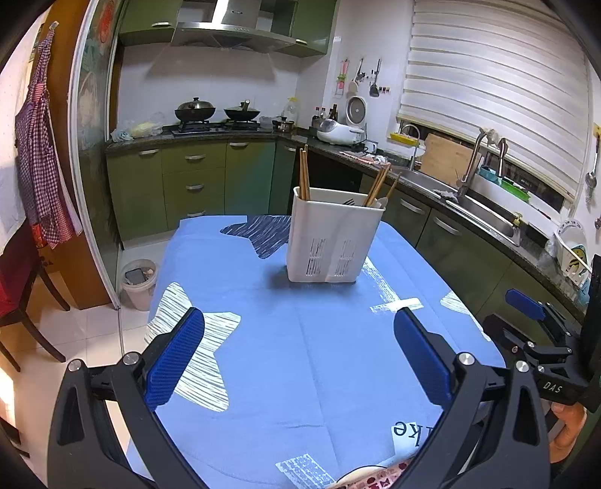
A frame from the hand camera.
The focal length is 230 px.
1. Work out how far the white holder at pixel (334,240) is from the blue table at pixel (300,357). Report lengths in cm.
18.3 cm
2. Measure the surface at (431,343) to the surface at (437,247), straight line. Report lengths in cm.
90.2 cm
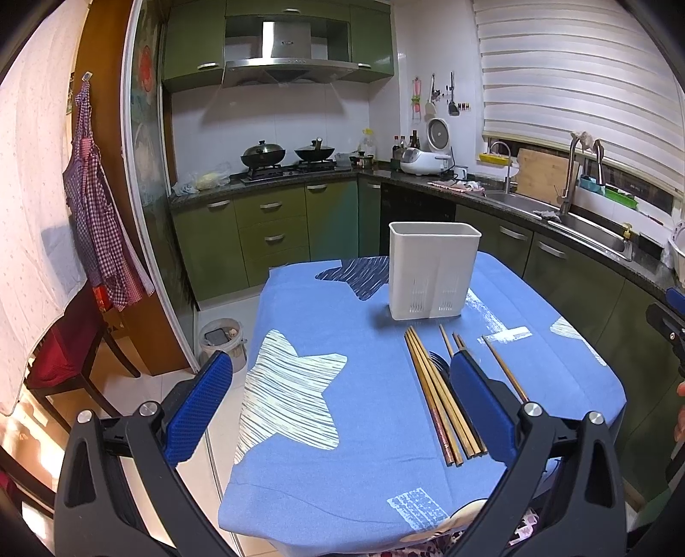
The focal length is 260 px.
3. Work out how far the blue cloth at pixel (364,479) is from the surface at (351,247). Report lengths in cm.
185.0 cm
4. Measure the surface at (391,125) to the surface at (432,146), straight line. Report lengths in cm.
49.3 cm
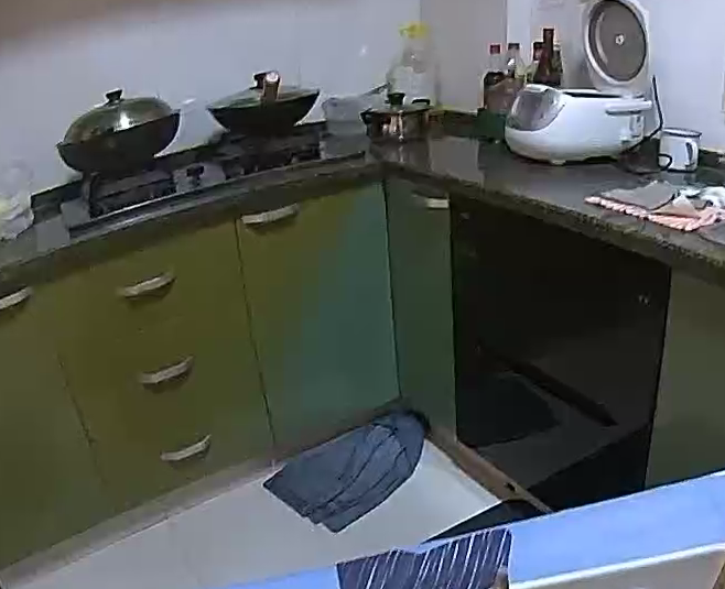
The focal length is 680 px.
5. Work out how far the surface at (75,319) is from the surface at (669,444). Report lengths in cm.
124.0 cm
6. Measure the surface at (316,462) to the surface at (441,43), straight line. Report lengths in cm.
135.3 cm
